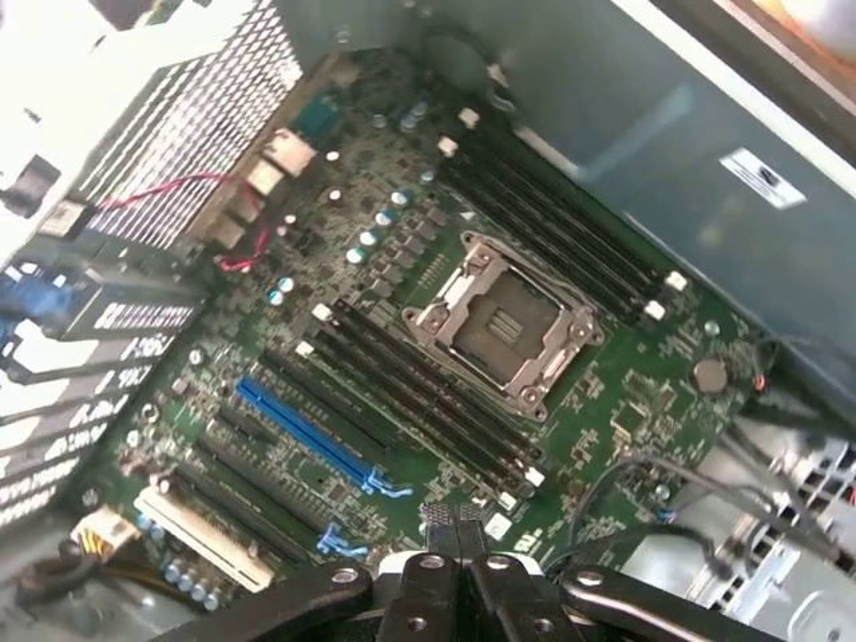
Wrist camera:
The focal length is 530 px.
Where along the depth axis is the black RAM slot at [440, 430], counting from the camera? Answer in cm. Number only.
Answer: 30.1
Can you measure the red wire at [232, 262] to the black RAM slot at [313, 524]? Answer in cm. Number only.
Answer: 15.4
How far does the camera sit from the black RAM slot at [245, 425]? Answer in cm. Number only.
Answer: 29.2
